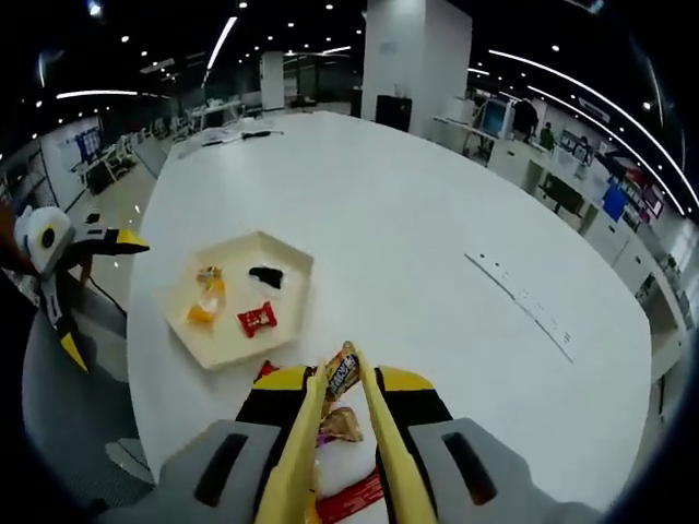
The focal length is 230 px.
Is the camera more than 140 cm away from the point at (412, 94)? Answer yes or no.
Yes.
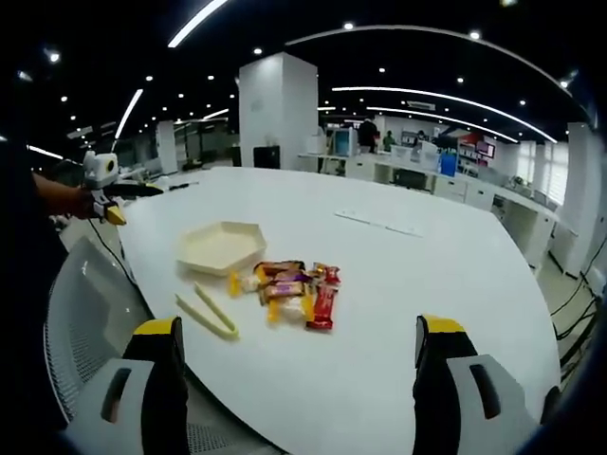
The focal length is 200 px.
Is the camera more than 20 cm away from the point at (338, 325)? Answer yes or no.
Yes.
